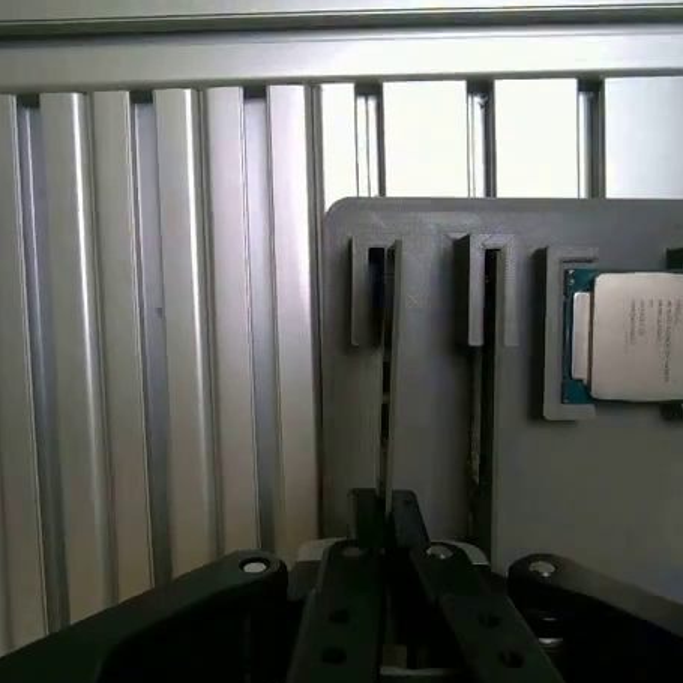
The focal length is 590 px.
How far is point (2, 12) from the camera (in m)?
0.201
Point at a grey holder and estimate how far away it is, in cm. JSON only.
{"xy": [605, 542], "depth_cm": 20.6}
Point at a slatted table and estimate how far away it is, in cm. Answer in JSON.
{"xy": [81, 349], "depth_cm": 21.0}
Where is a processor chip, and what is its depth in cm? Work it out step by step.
Location: (643, 333)
Edges: (646, 400), (650, 271)
Apparent span = √((650 − 646)² + (400 − 271)²) = 129 px
True span ≈ 4.1 cm
Depth = focal length × true span / apparent span = 590 × 4.1 / 129 = 18.8 cm
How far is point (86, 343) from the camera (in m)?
0.210
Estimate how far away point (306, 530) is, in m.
0.212
